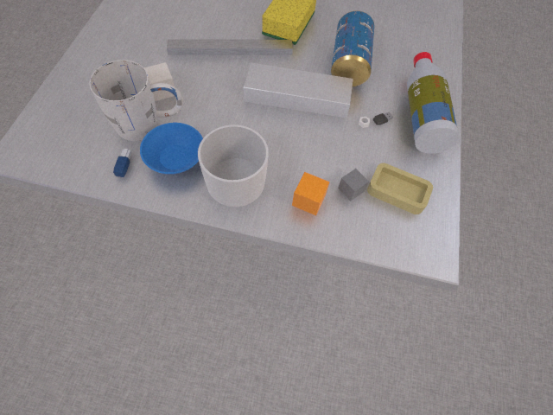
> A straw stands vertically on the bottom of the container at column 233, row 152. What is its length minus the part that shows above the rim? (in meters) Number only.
0.070
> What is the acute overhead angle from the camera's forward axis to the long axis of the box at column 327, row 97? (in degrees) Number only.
85
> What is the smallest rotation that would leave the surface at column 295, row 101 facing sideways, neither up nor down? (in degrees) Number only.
0
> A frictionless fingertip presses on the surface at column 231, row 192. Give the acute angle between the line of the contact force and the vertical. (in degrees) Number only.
87
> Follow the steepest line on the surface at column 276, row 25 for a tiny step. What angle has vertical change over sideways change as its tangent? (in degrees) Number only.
89
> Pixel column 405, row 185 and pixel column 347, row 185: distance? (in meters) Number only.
0.094
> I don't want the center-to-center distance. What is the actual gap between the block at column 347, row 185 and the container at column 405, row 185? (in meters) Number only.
0.005
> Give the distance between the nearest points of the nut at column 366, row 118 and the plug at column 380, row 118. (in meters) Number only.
0.008
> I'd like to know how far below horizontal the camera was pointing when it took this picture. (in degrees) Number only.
61
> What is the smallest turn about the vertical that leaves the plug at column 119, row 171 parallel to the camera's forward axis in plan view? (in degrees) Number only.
2
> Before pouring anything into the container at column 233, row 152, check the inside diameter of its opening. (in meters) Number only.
0.087
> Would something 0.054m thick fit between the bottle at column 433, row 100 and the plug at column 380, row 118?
No.
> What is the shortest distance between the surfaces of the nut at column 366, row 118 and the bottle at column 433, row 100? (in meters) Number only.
0.064
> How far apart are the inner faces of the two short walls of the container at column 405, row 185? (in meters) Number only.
0.070
